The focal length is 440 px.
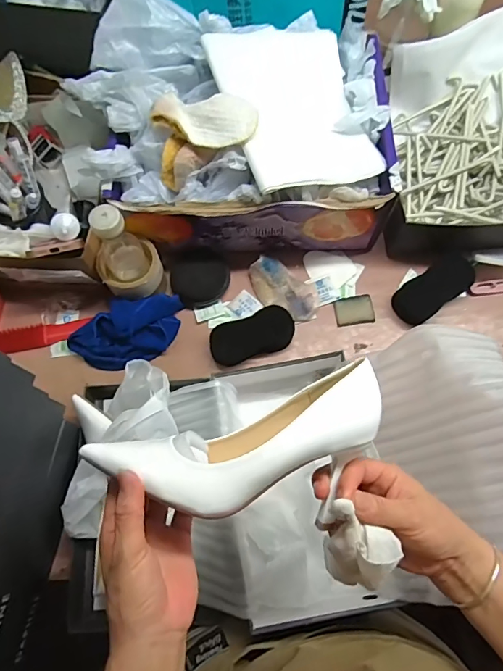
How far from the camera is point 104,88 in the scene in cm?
61.1

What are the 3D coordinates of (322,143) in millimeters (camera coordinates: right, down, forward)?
(99, -265, 604)

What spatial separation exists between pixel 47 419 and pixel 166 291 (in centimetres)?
27.8

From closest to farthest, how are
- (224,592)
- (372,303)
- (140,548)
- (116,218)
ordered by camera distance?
(140,548)
(224,592)
(116,218)
(372,303)

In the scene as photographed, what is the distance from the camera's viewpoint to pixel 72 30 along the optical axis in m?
0.67

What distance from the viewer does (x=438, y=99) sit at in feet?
2.39

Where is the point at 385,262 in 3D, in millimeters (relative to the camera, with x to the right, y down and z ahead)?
(219, -119, 711)

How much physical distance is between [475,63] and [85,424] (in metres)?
0.83

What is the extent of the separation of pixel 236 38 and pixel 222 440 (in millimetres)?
531

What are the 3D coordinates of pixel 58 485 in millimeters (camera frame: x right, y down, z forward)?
(-242, 188, 547)

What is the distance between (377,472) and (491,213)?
55.9 centimetres

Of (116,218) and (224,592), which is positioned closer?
(224,592)

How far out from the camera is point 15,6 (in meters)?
0.65

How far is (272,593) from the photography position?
1.648 feet

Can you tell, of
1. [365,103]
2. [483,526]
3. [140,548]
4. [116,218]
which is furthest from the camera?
[365,103]

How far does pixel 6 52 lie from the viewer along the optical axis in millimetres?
688

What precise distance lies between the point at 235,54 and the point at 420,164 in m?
0.34

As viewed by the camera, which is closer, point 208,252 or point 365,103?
point 365,103

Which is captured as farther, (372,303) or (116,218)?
(372,303)

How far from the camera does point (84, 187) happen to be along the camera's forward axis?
70.3 centimetres

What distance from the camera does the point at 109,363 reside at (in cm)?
65.4

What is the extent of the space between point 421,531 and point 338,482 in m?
0.07

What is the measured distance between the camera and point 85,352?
0.65 meters
